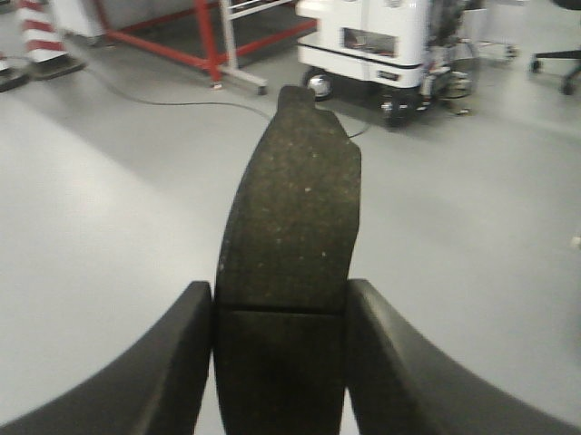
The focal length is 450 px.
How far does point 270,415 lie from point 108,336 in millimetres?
1368

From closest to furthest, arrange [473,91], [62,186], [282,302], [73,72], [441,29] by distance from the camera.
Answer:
[282,302]
[62,186]
[441,29]
[473,91]
[73,72]

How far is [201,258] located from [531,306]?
3.481 feet

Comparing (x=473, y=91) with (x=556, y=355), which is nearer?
(x=556, y=355)

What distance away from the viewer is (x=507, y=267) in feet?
4.845

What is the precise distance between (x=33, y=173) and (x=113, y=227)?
0.658 m

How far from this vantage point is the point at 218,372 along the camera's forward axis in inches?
4.59

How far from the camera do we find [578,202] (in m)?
1.729

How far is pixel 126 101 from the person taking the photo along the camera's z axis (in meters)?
2.712

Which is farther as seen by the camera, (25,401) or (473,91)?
(473,91)

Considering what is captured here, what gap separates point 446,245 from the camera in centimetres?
157.9

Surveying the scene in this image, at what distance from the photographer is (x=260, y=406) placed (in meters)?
0.116

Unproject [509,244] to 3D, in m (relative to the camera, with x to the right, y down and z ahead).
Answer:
(0.795, 0.159, 1.564)

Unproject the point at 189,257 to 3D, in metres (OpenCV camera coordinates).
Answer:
(-0.323, 0.211, 1.594)

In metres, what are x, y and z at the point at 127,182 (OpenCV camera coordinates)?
(-0.681, -0.071, 2.005)

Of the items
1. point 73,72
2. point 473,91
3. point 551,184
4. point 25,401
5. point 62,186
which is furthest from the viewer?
point 73,72

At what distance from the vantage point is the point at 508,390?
1.142 meters

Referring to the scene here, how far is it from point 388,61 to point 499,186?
753mm

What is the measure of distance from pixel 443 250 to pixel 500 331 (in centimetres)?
34.3

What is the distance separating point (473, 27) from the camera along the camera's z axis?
264.4 cm

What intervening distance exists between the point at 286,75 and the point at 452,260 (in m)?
1.779

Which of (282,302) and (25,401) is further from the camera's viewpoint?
(25,401)

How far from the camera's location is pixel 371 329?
0.098 m
